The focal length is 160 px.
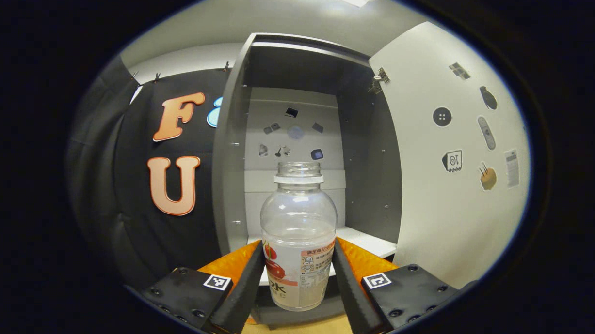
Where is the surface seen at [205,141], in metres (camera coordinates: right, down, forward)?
(-0.429, -0.138, 0.628)

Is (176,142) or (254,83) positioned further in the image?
(176,142)

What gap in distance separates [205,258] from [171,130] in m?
0.747

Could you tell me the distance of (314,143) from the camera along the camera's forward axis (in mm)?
574

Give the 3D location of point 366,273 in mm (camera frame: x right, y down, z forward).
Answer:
(46, 80, 71)

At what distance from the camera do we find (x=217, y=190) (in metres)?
0.184

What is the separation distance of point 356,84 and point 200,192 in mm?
795

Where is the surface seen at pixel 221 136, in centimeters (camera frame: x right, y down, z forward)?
(-10.6, -4.9, 19.5)

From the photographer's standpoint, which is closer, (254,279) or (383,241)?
(254,279)

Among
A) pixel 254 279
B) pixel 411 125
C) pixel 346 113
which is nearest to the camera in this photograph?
pixel 254 279

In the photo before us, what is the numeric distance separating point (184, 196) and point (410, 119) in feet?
2.791

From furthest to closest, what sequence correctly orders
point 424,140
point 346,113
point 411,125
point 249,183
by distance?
point 346,113, point 249,183, point 411,125, point 424,140

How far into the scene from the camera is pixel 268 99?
21.82 inches

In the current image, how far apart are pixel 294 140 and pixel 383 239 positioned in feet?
1.540

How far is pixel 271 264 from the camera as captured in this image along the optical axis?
0.105 m

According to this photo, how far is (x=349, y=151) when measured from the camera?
0.542 metres

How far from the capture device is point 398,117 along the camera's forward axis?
29.3 centimetres

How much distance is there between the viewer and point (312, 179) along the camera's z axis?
0.115 metres

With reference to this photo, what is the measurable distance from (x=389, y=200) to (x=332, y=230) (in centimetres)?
30.5

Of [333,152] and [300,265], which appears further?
[333,152]

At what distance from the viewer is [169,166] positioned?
0.552m

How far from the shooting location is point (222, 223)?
17.8 cm

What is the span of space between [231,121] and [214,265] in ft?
0.754
